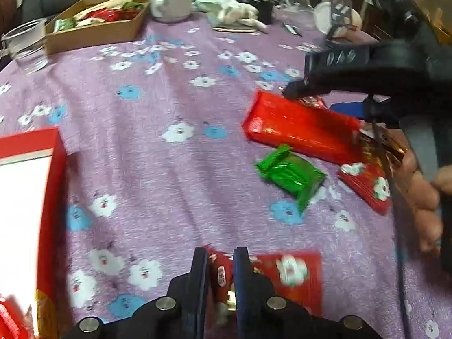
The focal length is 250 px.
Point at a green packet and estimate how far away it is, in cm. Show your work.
Position in the image: (291, 173)
Edge pixels: (268, 153), (313, 195)
Apparent span = √((313 - 268)² + (195 - 153)²) = 62 px
Real span ≈ 4.6 cm
Depth = focal length · real span / apparent span = 250 · 4.6 / 62 = 18.5 cm
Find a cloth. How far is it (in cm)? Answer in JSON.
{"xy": [232, 10], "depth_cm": 36.6}
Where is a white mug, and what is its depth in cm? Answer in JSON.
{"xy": [171, 4], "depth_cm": 36.2}
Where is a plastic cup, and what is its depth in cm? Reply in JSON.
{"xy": [27, 45], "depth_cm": 24.1}
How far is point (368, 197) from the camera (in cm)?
17.8
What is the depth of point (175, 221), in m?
0.159
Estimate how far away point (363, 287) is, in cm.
13.9
